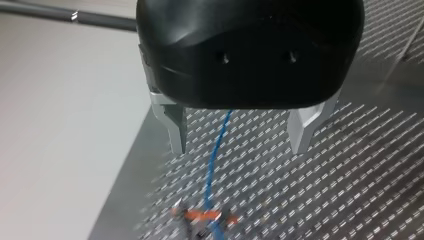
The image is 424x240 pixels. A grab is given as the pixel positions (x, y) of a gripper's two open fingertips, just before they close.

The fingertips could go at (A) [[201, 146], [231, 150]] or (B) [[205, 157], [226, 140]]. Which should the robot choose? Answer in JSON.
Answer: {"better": "A", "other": "slips"}

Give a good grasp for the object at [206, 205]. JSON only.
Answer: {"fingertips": [[203, 152], [225, 156]]}

